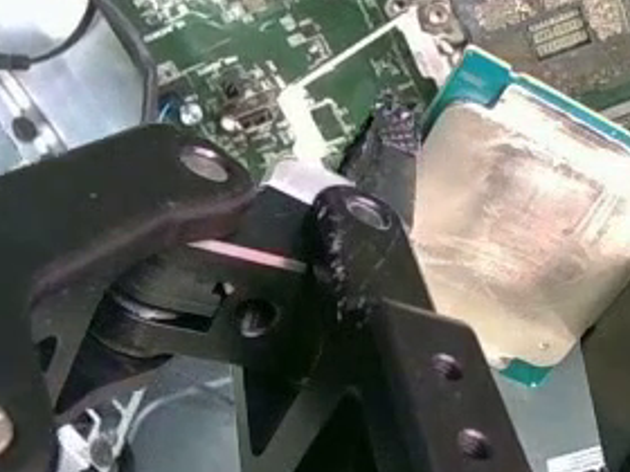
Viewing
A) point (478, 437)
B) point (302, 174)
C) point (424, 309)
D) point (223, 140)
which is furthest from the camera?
point (223, 140)

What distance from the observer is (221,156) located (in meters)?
0.111

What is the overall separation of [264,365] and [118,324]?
1.8 cm

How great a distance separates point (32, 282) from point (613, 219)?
3.64 inches

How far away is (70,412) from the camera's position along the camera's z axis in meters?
0.097

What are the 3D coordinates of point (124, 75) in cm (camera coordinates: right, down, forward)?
(-6.9, -6.0, 35.2)

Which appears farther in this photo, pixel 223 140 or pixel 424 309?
pixel 223 140

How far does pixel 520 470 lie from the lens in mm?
76

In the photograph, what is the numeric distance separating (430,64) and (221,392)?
17.5 centimetres

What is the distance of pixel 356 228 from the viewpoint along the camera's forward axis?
0.360 ft

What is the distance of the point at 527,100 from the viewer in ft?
0.435

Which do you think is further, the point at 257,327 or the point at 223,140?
the point at 223,140

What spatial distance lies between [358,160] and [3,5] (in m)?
0.245

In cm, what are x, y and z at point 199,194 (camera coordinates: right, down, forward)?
(-1.2, -0.4, 10.2)

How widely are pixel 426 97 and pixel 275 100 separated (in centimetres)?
5.4

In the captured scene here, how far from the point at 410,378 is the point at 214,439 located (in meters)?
0.302

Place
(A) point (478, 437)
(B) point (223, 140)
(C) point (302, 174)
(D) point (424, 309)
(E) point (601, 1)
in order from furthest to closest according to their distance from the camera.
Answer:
(B) point (223, 140) > (E) point (601, 1) > (C) point (302, 174) > (D) point (424, 309) > (A) point (478, 437)

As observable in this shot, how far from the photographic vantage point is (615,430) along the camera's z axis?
130 millimetres

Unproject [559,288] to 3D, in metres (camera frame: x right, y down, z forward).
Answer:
(0.041, 0.009, 0.146)

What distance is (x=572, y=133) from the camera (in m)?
0.134

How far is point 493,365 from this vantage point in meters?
0.157

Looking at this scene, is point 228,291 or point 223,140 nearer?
point 228,291

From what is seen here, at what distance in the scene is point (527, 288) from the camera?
0.147m
